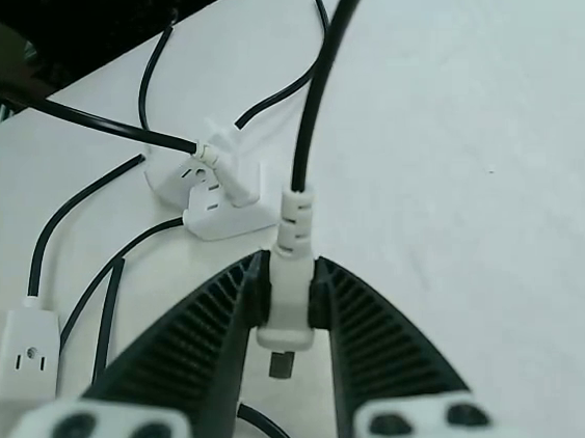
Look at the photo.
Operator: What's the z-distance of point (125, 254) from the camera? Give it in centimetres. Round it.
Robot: Close to 27 cm.
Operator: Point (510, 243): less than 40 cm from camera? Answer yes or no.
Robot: Yes
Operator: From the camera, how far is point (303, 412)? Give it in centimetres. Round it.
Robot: I'd estimate 19 cm.
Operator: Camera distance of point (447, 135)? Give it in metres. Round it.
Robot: That's 0.22 m.
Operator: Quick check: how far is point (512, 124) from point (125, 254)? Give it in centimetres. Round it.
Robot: Around 21 cm, point to point.
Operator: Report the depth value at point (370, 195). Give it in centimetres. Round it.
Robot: I'd estimate 22 cm.
